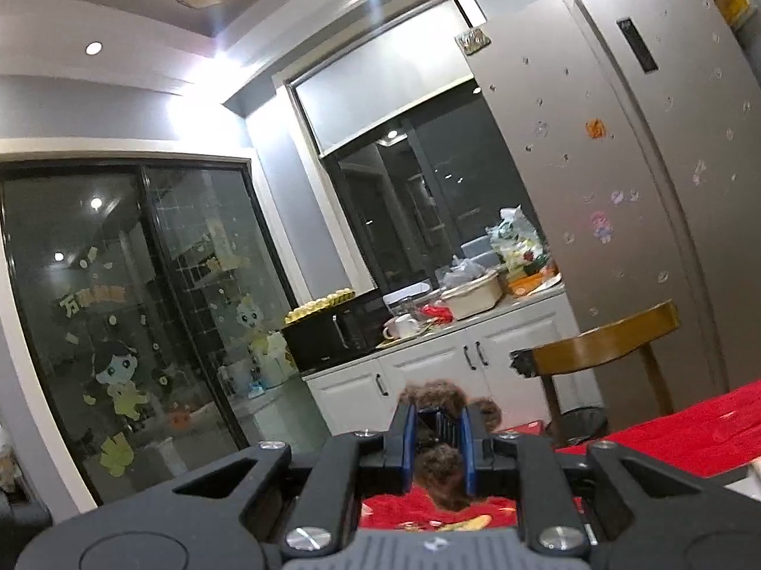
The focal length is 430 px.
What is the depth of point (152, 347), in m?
1.529
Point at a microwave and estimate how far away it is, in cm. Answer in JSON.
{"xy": [337, 335], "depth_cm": 206.0}
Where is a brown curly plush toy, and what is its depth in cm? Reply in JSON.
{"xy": [440, 463], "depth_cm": 12.0}
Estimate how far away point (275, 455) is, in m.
0.085
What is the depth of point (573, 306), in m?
1.356
